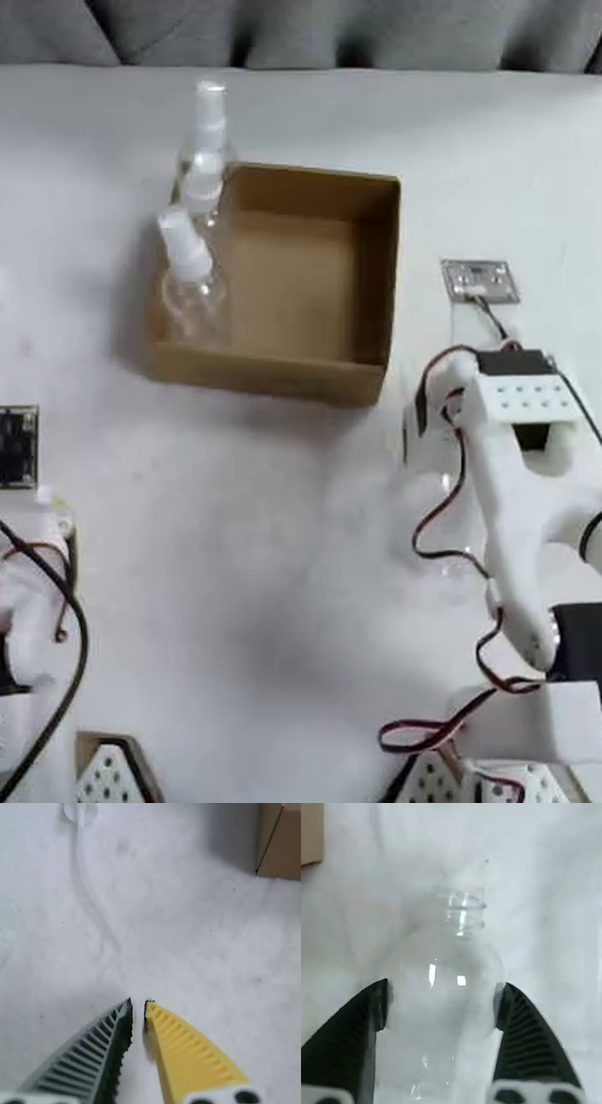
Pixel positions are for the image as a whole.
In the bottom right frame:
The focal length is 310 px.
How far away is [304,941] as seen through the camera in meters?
0.141

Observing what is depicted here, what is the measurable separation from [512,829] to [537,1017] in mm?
74

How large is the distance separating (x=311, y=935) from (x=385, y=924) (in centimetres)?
3.5

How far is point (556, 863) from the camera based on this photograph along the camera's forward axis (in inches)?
5.24

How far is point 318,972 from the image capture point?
0.146 metres

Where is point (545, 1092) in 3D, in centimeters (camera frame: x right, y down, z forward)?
(2.3, 3.4, 7.8)

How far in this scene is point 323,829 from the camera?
127 millimetres

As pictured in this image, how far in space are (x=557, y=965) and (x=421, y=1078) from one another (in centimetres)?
8.8

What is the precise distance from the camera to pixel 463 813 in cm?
12.6

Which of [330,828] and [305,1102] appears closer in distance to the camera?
[305,1102]

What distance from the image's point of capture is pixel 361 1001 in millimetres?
119

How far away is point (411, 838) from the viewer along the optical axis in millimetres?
129

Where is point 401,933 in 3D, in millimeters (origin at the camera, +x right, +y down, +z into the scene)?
(-23, -9, 141)

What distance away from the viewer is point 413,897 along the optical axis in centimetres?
13.7

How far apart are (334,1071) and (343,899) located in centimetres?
7.7

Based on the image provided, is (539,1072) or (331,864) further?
(331,864)
